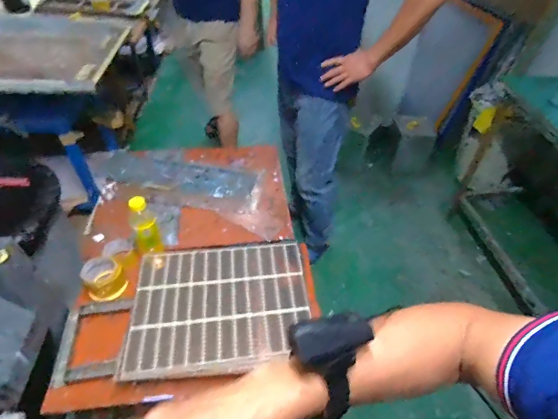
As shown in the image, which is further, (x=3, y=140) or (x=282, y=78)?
(x=3, y=140)

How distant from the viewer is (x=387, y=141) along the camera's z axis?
6.434 ft

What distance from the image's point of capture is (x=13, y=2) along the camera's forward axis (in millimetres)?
1941

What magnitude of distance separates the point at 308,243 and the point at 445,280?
0.924 metres

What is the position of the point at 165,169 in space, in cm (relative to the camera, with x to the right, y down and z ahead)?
(-44.3, -15.7, 145.6)

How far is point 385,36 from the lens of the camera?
1.152m

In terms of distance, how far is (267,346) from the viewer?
88.7 centimetres

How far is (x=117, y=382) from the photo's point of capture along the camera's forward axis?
84.7 centimetres

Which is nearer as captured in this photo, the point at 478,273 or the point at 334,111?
the point at 334,111

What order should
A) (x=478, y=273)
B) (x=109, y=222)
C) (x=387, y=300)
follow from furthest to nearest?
(x=387, y=300)
(x=478, y=273)
(x=109, y=222)

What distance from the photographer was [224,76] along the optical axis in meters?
1.847

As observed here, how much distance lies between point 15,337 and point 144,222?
1.268 ft

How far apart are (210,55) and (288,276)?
129.8 centimetres

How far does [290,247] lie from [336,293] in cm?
106.5

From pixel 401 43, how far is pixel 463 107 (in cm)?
108.2

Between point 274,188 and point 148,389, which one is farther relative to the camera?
point 274,188

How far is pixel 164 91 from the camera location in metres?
2.616

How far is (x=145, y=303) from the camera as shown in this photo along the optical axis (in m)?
0.938

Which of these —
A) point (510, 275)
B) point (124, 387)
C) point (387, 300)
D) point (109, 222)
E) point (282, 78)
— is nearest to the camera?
point (124, 387)

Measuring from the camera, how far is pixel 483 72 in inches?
82.72

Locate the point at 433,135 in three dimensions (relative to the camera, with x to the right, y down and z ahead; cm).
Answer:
(96.2, -46.1, 213.1)

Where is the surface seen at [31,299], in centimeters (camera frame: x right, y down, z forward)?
(-55.4, 20.3, 85.5)

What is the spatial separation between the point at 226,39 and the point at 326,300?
149.7cm
